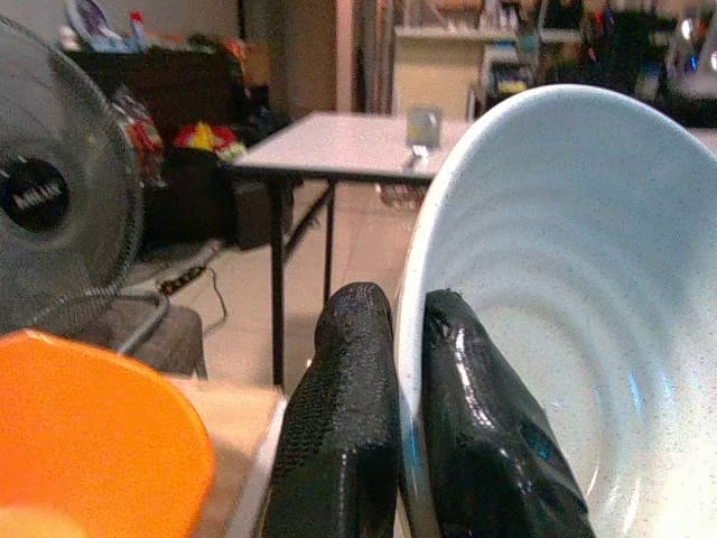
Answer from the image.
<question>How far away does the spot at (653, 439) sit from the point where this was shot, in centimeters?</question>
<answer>About 13.8 centimeters.</answer>
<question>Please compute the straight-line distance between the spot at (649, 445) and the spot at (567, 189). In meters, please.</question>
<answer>0.082 meters or so.</answer>
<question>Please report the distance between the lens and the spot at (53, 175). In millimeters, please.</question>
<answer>The spot at (53, 175) sits about 598 millimeters away.</answer>
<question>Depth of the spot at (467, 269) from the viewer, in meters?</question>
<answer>0.127 meters from the camera.</answer>
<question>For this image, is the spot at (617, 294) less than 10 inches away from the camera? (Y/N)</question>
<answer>Y.</answer>
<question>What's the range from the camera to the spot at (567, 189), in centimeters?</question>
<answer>I'd say 13.2 centimeters.</answer>
